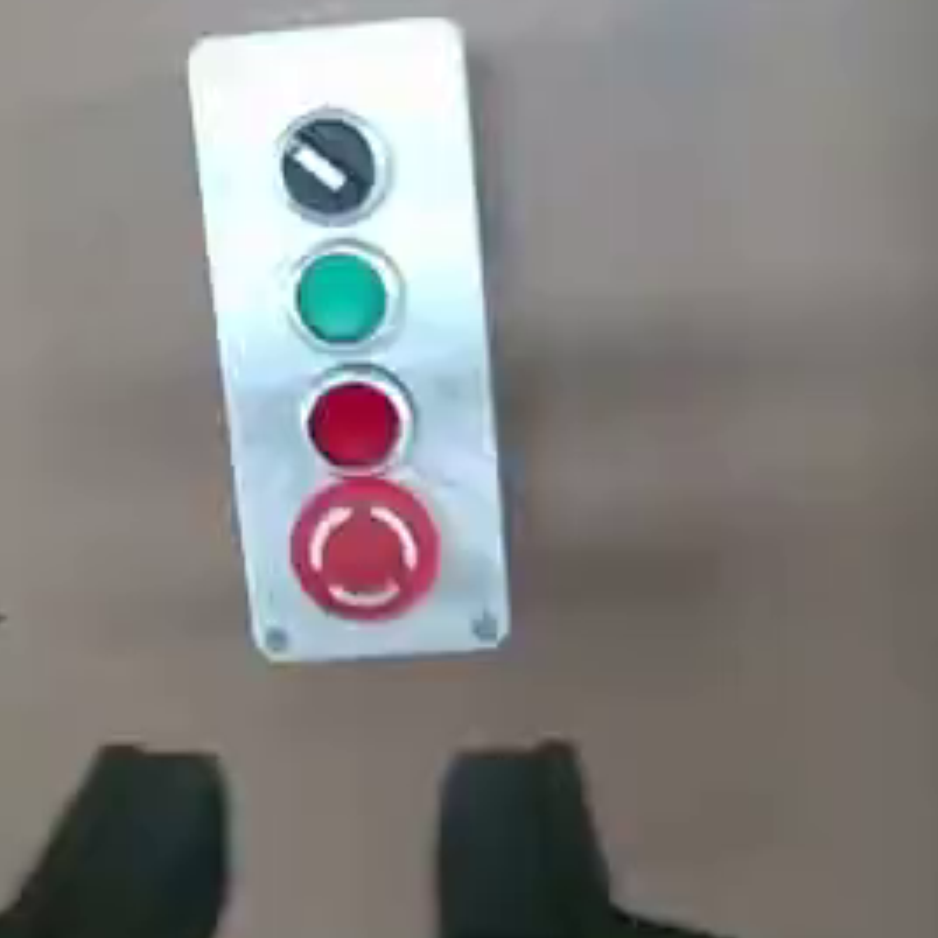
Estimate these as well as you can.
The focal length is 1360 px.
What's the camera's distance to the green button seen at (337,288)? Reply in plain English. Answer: The green button seen at (337,288) lies at roughly 347mm from the camera.
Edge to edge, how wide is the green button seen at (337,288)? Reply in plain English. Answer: The breadth of the green button seen at (337,288) is about 23mm.
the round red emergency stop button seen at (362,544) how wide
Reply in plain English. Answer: The width across the round red emergency stop button seen at (362,544) works out to 38mm.
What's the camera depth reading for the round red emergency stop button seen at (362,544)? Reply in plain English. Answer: The round red emergency stop button seen at (362,544) sits 353mm from the camera.
